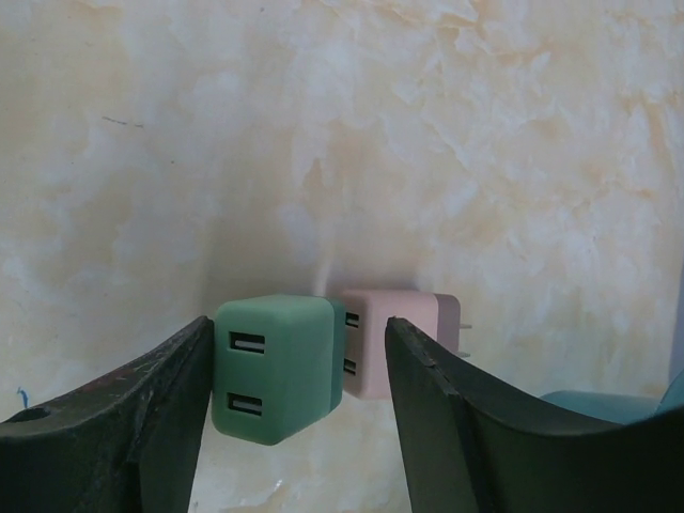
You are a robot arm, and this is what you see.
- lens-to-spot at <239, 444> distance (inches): 6.7
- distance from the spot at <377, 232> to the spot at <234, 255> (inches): 2.6
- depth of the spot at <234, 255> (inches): 6.7
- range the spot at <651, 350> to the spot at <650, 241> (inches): 2.9
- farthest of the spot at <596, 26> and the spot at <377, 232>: spot at <596, 26>
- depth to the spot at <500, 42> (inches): 9.4
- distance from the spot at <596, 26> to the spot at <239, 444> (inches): 11.9
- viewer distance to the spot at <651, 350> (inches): 12.5
